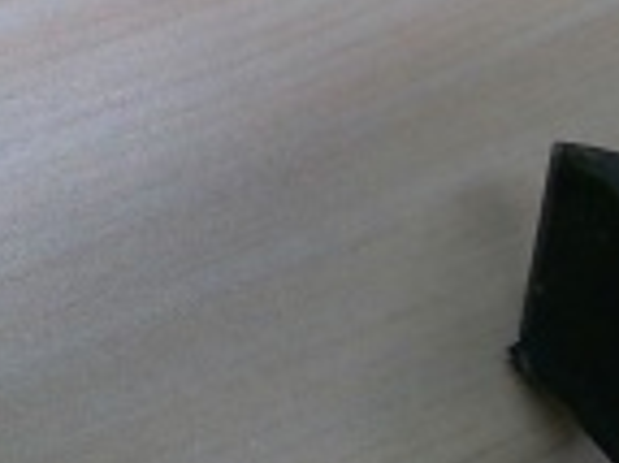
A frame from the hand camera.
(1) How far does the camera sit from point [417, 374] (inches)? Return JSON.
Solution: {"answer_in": 4.3}
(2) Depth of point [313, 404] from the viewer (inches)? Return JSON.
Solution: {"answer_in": 4.1}
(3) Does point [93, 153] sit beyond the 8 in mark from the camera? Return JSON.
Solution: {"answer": false}
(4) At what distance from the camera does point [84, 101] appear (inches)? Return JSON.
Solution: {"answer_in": 4.4}
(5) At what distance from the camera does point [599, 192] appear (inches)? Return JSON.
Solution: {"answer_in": 3.5}
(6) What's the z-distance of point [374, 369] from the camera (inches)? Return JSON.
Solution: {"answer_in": 4.2}
